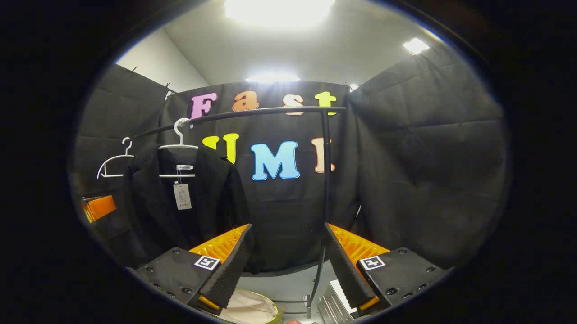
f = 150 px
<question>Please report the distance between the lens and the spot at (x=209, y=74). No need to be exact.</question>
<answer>approx. 79 inches</answer>
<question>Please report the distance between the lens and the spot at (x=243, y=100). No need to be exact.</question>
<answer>approx. 42 inches</answer>
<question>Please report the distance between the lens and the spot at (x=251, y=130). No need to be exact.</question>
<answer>approx. 42 inches</answer>
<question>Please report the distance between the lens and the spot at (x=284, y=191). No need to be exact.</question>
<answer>approx. 42 inches</answer>
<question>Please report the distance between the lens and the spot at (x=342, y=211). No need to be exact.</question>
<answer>approx. 44 inches</answer>
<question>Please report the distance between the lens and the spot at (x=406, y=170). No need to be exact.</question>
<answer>approx. 25 inches</answer>
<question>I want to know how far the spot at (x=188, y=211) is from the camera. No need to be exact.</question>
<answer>approx. 13 inches</answer>
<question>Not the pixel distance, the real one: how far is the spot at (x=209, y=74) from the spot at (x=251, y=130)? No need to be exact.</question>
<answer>approx. 95 inches</answer>
